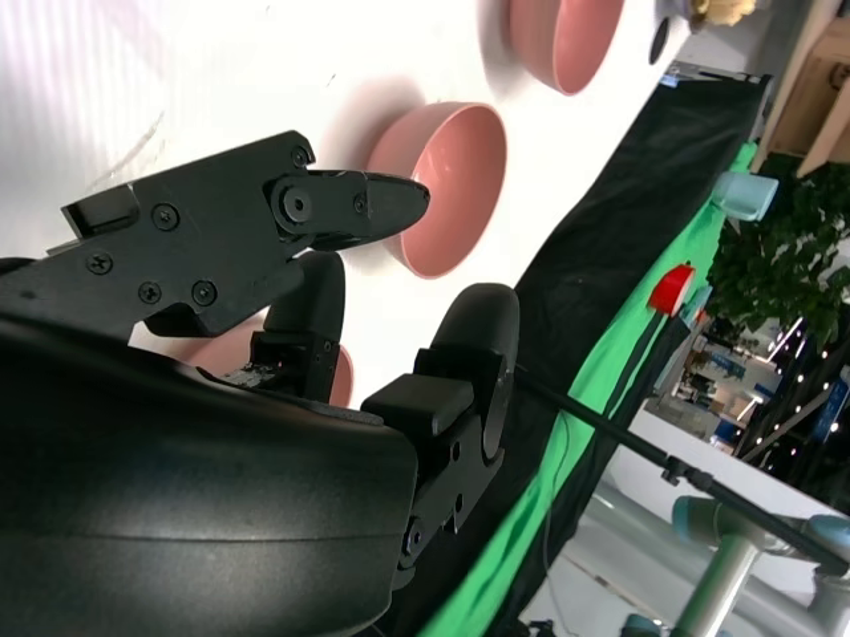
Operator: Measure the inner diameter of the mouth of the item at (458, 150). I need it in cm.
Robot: 10.5
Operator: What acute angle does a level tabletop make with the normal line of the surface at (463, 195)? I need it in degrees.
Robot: 23
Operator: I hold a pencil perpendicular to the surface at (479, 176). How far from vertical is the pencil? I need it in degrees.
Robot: 66
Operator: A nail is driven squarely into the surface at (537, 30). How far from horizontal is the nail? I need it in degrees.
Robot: 18
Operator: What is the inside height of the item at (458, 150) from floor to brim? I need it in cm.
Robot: 4.5
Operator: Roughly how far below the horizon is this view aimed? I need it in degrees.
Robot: 29
